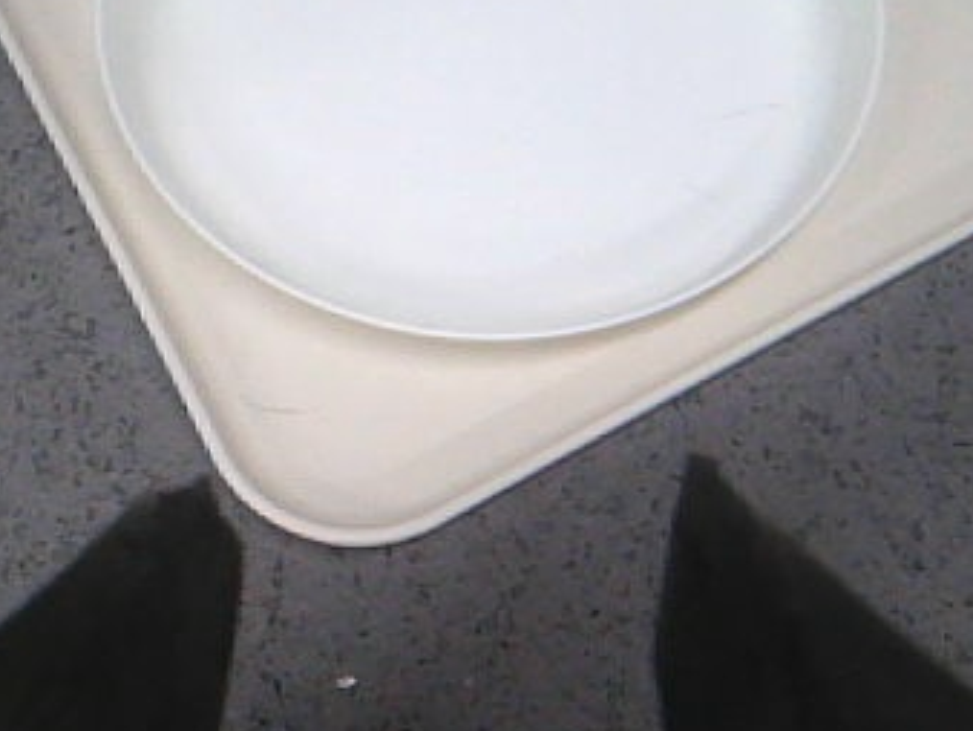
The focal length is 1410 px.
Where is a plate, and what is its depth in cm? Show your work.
Location: (487, 10)
Edge pixels: (99, 23), (879, 23)
Span in pixels = 879 − 99 = 780 px
True span ≈ 18.4 cm
Distance = focal length × true span ÷ span in pixels = 1410 × 18.4 ÷ 780 = 33.3 cm
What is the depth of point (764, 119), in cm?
33.7
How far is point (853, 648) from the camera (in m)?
0.092
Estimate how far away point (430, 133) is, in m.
0.336
